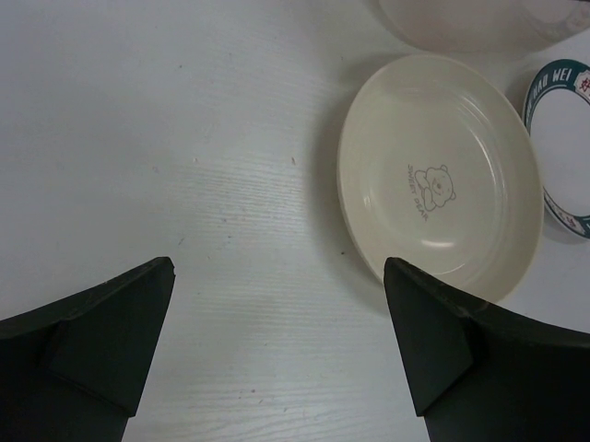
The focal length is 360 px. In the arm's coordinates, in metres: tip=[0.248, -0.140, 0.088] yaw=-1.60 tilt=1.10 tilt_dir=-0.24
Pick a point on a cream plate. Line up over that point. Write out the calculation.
Cream plate: pixel (441, 189)
Where the gripper would land: (239, 272)
Offset right in the image ≈ 0.162 m
Offset up in the image ≈ 0.067 m
Image right, in the arm's axes = (cos(yaw), sin(yaw)) = (cos(-1.60), sin(-1.60)) = (-0.029, -1.000)
Image up, in the arm's axes = (-sin(yaw), cos(yaw)) = (1.000, -0.029)
Move = offset right · image right + offset up · image up = 0.162 · (-0.029, -1.000) + 0.067 · (1.000, -0.029) = (0.062, -0.164) m
Target = tip + move = (0.248, -0.140) + (0.062, -0.164) = (0.310, -0.304) m
Length of the move = √(0.062² + (-0.164)²) = 0.175 m
Lined up to begin with (within 0.02 m)? 0.175 ≥ 0.02, so no
